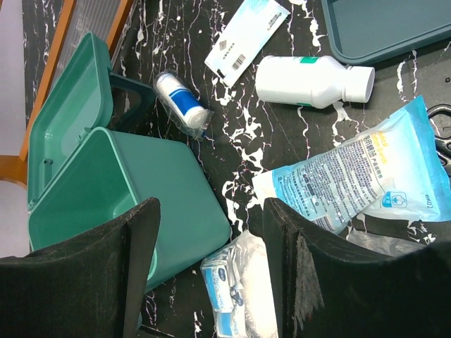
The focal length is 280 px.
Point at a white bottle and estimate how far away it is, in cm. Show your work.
Position in the image: (315, 82)
Edges: (315, 57), (315, 107)
Apparent span = 107 - 57 = 50 px
Real span ≈ 4.2 cm
Depth = focal length · real span / apparent span = 280 · 4.2 / 50 = 23.5 cm
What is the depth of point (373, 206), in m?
0.226
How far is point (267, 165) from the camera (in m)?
0.306
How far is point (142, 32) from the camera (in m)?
0.422
